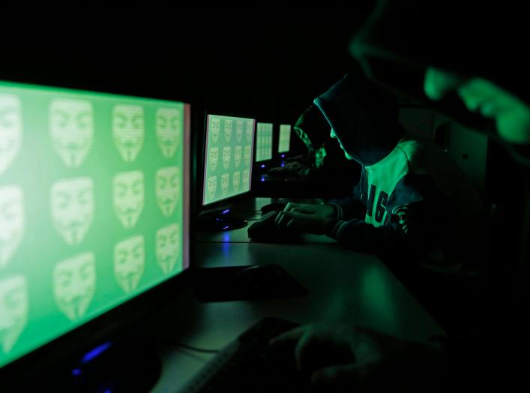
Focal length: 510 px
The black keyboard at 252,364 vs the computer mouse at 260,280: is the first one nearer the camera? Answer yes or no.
yes
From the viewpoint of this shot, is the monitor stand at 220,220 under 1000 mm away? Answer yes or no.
no
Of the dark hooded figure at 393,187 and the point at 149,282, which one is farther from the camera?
the dark hooded figure at 393,187
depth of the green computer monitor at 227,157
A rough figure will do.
approximately 187 cm
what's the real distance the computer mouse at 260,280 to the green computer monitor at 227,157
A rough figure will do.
approximately 66 cm
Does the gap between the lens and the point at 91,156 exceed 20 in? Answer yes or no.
yes
